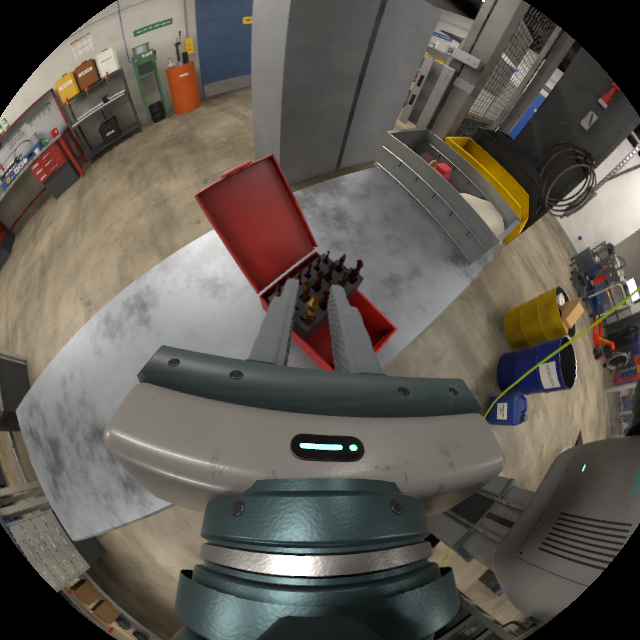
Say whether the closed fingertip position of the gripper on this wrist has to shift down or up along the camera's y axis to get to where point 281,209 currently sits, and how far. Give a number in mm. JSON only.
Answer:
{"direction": "up", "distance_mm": 131}

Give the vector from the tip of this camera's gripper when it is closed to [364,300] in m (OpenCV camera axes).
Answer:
(0.074, -0.006, 0.136)

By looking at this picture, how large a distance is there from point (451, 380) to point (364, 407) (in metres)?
0.05

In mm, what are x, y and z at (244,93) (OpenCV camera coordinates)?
(-1295, -3885, 2375)

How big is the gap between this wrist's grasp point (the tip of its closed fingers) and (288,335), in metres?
0.10

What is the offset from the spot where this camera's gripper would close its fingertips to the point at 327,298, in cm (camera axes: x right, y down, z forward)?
(1.4, -0.1, 5.0)

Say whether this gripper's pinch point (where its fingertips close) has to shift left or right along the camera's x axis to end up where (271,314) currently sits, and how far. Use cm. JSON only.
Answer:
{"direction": "left", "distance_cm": 2.3}

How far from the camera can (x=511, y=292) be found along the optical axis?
1.73m

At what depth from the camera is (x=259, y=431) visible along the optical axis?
0.05 metres

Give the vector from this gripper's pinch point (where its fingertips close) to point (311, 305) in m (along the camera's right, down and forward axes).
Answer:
(-0.002, 0.010, 0.011)

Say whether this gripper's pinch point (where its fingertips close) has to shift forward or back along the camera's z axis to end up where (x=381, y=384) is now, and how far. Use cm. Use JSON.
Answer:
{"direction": "back", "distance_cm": 12.9}

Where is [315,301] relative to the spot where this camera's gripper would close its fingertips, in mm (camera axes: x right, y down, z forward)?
(1, 5, 14)

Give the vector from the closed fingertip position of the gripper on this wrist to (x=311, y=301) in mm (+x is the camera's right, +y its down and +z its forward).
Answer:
(-2, 6, 9)

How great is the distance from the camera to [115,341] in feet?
1.01

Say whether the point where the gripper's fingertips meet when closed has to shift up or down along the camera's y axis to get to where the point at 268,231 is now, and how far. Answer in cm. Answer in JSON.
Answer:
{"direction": "up", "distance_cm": 9.8}

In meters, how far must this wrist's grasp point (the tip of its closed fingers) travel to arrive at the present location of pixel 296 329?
0.10

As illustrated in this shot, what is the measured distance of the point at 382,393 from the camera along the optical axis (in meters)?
0.07

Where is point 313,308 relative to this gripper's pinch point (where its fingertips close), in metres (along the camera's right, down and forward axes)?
(-0.001, 0.012, 0.027)

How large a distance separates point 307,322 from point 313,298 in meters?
0.07

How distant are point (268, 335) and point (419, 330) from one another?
34.9 centimetres
